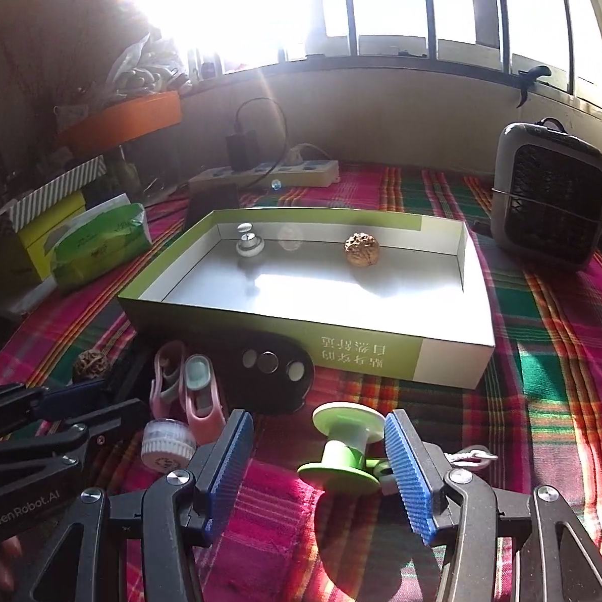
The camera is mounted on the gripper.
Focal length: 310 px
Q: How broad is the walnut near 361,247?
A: Around 2.7cm
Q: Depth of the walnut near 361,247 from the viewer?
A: Around 22.6cm
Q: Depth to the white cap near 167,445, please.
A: Around 12.0cm
